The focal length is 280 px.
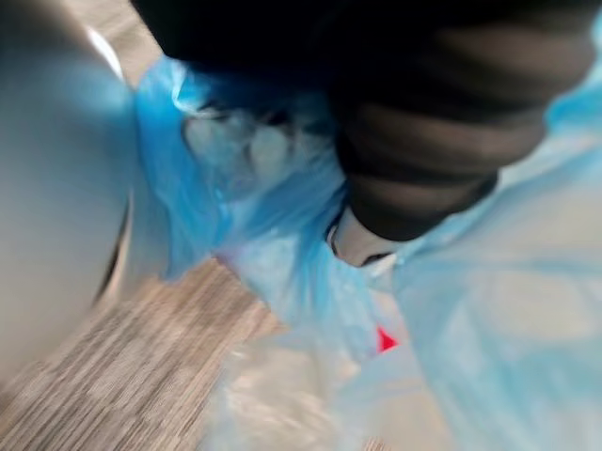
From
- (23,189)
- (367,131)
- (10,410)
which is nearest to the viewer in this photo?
(367,131)

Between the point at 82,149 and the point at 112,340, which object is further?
the point at 112,340

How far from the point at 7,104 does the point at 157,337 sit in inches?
21.51

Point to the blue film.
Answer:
(282, 244)

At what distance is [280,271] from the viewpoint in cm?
12.5

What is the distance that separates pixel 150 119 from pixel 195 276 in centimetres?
52.8

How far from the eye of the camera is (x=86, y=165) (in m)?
0.075

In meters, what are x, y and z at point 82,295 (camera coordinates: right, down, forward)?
(-0.077, 0.021, 0.096)

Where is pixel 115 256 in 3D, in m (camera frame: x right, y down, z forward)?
(-0.060, 0.007, 0.088)

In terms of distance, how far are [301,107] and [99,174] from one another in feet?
0.191

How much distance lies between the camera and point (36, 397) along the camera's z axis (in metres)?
0.445

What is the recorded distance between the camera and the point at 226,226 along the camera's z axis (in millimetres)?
105

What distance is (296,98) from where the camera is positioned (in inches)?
2.99

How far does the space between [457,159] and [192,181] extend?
80 mm

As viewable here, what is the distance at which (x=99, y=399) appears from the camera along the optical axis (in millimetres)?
486

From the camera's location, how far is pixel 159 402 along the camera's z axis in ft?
1.739

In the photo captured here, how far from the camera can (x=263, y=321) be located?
2.100 ft

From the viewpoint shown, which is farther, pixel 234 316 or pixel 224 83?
pixel 234 316
